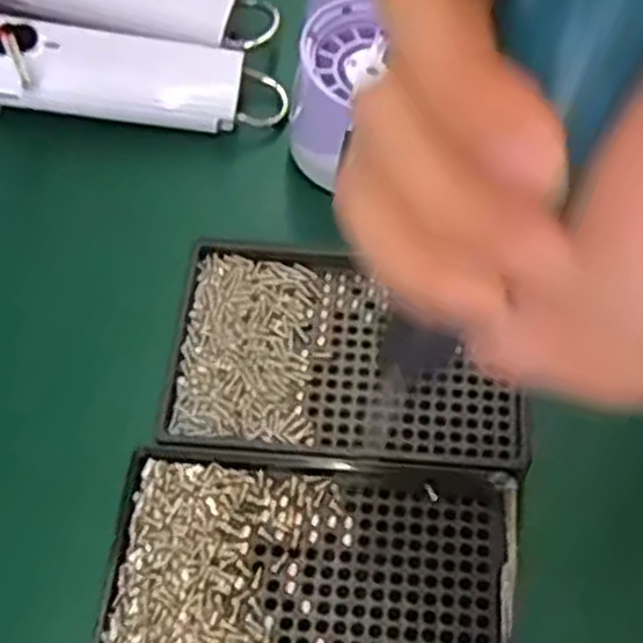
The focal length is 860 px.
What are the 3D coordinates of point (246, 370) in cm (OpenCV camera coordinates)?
(-2.9, 1.9, 33.5)

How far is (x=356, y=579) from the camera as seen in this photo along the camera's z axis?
299 millimetres

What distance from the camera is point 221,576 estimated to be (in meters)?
0.299

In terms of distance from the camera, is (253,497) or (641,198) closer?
(641,198)

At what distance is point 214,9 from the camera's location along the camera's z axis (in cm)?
42.3

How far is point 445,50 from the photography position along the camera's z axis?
0.524ft

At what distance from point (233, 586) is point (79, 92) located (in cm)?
22.7

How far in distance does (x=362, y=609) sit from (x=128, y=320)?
1.063 ft

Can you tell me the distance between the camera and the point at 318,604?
295 mm

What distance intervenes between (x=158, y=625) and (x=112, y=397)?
0.288 meters

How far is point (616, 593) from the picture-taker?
0.336 meters

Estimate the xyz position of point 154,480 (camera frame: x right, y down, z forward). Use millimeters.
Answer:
(-60, 57, 313)

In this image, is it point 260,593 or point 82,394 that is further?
point 82,394

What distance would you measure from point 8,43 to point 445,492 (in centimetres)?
25.8

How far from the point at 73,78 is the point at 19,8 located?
0.065 meters

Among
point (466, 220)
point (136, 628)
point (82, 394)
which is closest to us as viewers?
point (466, 220)

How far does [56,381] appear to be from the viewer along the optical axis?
0.546 meters

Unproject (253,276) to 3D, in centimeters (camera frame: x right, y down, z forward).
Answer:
(-2.8, -1.8, 35.5)

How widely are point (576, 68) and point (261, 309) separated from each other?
20.6 centimetres

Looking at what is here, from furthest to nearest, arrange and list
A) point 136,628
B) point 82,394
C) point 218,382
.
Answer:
point 82,394 → point 218,382 → point 136,628

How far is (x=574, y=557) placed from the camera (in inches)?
13.58

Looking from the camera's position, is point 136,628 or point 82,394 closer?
point 136,628

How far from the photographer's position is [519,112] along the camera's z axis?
15.9 cm
